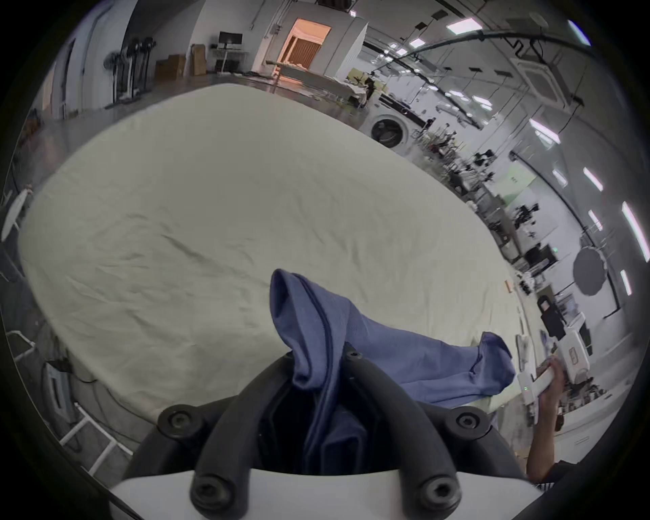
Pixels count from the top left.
Of point [279, 135] and point [460, 256], which lies nearer to the camera?
=> Point [279, 135]
If I drew a straight line from point [317, 124] to point [242, 351], how long would it be? Report lengths in m.
=> Approx. 0.807 m
Point [263, 260] — depth? Report lengths in m.
=> Approx. 0.254 m
Is point [317, 124] nearer than 1 m to the camera or not? Yes or no?
=> Yes
At what distance from the camera does point [226, 378] appear? Report lengths in m.
=> Approx. 0.161 m
I need to know if point [242, 351] is closer than 0.26 m to the camera. Yes or no?
=> Yes
Estimate how far from the lens point [171, 255] is. Report lengths in m.
=> Approx. 0.195 m
I need the actual distance from point [279, 135] to point [263, 260], not the on-screen one. Report lengths in m.
=> Approx. 0.419 m
